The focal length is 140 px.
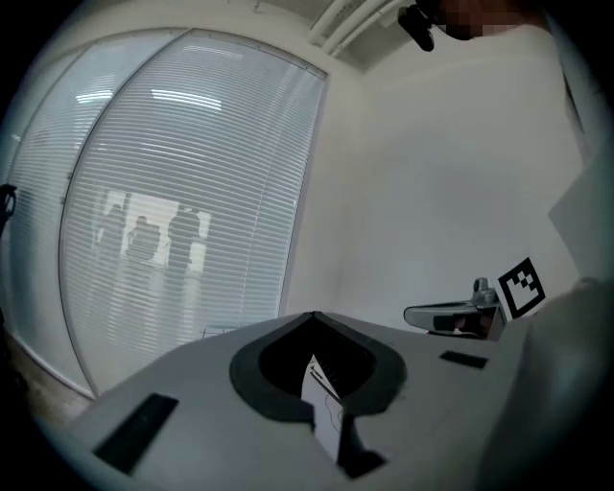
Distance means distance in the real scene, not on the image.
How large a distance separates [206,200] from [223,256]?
8.35 inches

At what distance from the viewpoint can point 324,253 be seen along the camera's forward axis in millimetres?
669

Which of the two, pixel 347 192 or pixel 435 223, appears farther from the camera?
pixel 347 192

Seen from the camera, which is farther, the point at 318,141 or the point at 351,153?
the point at 351,153

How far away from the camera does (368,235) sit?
61.7 centimetres

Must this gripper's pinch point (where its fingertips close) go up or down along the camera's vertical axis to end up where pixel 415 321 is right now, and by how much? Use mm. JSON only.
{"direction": "down", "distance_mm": 47}

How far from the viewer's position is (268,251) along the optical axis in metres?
0.565

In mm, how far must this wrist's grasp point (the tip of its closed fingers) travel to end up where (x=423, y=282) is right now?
458

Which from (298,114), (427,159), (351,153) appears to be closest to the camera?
(427,159)

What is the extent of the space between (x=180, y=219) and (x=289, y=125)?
24.38 inches

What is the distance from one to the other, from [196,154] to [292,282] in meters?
0.634

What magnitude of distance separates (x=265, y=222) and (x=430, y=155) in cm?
70.8

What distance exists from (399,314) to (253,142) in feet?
2.829

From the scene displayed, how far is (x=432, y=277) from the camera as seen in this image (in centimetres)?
36.4

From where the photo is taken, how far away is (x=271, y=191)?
559mm

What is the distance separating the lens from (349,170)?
0.739 m

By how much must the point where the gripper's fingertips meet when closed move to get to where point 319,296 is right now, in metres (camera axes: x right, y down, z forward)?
(0.046, 0.195, 0.552)

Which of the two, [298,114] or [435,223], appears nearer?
[435,223]

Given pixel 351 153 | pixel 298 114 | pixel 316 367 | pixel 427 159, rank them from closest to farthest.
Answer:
pixel 316 367
pixel 427 159
pixel 298 114
pixel 351 153

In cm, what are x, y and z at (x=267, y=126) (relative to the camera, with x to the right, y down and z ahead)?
(-18.3, -52.6, 52.3)

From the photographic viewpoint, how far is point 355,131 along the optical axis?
0.772m

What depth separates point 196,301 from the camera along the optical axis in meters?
0.433

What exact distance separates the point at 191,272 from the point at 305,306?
1.587ft

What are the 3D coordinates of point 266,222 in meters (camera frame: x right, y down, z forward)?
(-0.167, -0.090, 0.557)

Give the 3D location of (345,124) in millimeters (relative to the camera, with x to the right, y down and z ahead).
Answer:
(233, -752, 734)

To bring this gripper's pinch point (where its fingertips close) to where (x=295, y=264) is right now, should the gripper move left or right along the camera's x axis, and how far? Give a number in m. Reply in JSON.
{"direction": "left", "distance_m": 0.060}

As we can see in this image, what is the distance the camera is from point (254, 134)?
1.650 ft
